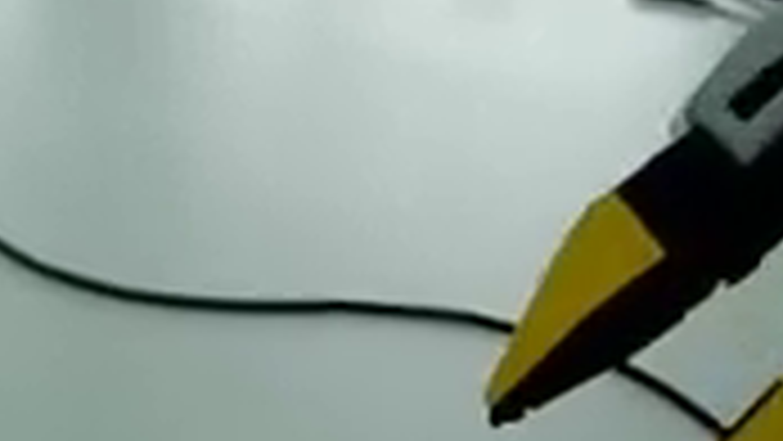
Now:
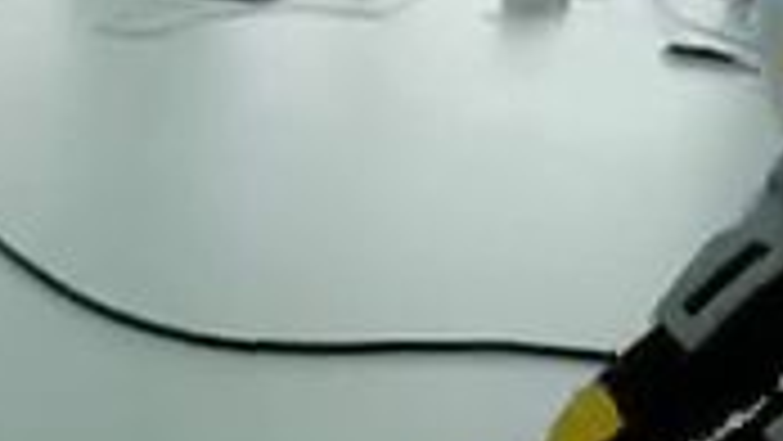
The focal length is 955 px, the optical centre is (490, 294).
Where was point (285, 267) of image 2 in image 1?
[240, 219]
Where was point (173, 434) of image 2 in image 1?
[123, 392]
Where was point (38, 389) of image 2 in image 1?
out of view
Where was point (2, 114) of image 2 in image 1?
out of view
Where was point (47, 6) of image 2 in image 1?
out of view
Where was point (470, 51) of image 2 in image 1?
out of view
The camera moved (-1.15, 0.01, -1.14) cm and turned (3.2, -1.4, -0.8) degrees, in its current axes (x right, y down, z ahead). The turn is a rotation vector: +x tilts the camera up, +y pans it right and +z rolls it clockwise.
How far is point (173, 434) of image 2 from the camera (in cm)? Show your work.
In image 1: (123, 392)
Lens distortion: too large to triangulate
Estimated depth ≈ 44.7 cm
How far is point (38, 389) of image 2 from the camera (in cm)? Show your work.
In image 1: out of view, so can't triangulate
Estimated depth ≈ 45.4 cm
